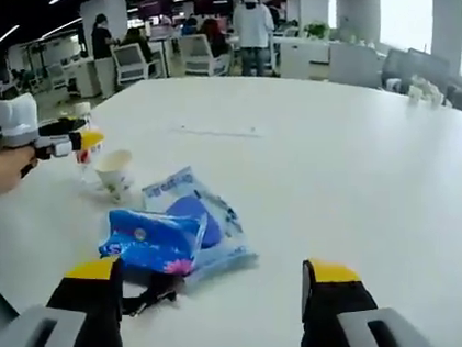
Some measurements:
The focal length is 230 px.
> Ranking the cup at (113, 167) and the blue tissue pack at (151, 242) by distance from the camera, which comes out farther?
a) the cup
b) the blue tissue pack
a
